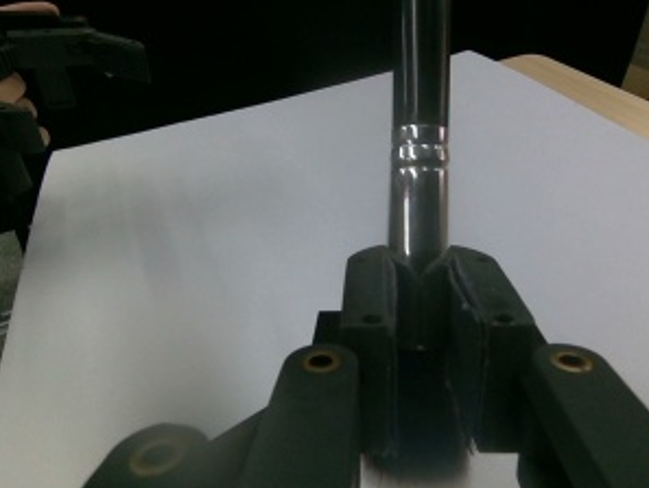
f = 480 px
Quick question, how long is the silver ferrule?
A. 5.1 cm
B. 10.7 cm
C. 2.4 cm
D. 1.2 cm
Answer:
C.
